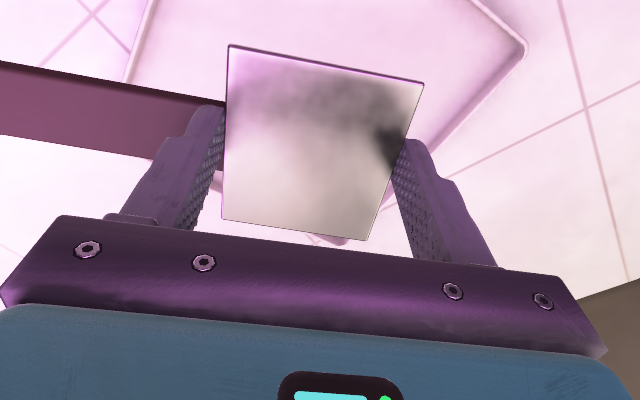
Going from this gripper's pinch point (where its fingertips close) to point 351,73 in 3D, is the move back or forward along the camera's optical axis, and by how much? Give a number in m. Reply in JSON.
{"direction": "back", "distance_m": 0.023}

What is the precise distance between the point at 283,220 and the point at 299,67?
0.07 meters

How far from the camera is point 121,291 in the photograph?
0.208 ft

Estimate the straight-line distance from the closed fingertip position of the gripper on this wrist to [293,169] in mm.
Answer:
14

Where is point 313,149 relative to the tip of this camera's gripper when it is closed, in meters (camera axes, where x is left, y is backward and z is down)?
(-0.001, 0.003, 0.003)

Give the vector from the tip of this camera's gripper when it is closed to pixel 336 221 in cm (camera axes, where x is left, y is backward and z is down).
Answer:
(-1.1, -2.1, 3.5)

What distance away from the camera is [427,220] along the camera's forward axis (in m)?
0.12

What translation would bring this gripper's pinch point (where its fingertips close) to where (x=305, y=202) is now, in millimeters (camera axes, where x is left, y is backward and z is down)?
(4, -15, 26)

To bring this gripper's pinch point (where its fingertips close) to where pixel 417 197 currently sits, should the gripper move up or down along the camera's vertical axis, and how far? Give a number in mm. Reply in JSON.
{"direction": "down", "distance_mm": 24}

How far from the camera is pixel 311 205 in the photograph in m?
0.18

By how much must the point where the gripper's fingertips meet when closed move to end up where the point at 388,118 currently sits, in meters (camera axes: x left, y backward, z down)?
(-0.031, 0.012, -0.008)

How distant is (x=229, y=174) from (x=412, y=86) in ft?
0.28

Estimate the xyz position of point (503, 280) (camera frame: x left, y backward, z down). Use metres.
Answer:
(-0.041, -0.083, 0.018)

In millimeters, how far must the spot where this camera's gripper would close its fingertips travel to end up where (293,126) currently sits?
13

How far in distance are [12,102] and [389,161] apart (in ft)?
0.52

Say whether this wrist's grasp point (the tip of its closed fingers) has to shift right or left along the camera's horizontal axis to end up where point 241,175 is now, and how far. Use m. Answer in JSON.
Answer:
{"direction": "left", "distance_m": 0.032}

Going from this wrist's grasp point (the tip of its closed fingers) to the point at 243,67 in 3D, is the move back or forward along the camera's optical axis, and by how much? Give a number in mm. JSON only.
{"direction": "back", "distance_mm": 24}

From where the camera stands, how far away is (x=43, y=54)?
0.999 ft

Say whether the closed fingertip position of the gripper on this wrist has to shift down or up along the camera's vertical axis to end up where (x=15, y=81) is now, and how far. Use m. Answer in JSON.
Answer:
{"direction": "up", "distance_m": 0.022}

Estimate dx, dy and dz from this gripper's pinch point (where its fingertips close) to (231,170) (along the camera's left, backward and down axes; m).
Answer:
(0.036, -0.004, 0.012)
